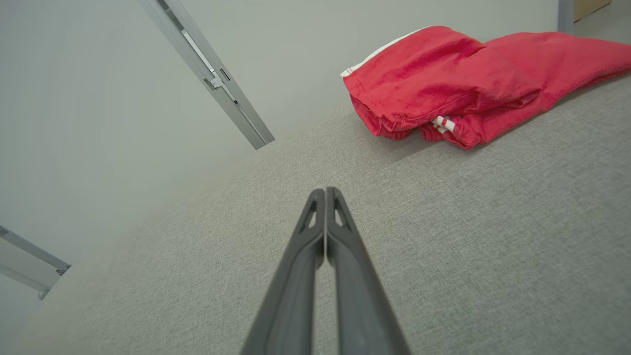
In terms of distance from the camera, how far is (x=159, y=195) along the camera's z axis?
2.831ft

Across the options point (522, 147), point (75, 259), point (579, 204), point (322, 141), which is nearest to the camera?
point (579, 204)

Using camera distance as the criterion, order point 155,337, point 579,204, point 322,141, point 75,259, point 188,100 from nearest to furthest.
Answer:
point 579,204 < point 155,337 < point 322,141 < point 188,100 < point 75,259

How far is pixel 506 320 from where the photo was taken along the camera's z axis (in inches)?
5.38

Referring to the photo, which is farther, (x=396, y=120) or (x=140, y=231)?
(x=140, y=231)

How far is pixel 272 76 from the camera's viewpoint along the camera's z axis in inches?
27.25

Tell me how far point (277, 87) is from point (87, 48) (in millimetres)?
489

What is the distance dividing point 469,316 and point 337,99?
0.68m

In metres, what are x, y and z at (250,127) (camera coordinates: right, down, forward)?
(-0.205, -0.157, 0.769)

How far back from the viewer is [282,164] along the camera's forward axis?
0.36 meters

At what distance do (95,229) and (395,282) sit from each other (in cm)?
117.7

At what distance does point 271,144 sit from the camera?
45.2 centimetres

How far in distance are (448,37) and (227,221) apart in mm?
353

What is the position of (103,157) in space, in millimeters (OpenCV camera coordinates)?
(-674, -64, 761)

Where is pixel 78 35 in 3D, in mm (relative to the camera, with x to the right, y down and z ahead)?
(-591, -354, 575)

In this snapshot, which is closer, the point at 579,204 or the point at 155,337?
the point at 579,204

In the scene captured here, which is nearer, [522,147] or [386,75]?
[522,147]

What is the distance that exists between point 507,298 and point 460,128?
137mm

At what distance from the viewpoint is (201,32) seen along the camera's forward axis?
24.24 inches

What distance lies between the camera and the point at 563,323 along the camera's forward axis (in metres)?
0.12

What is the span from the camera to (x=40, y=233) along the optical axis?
89.5 cm

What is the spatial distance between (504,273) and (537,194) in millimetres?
67

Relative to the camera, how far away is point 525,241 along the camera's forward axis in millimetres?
157
